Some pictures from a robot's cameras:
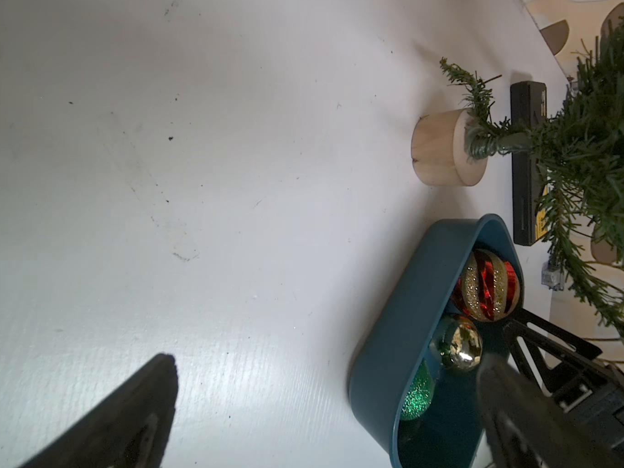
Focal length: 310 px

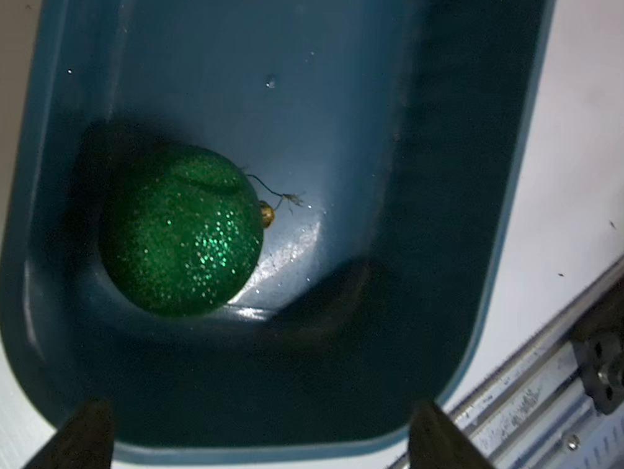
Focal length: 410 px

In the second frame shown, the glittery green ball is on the left.
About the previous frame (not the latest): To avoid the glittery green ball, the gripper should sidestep left.
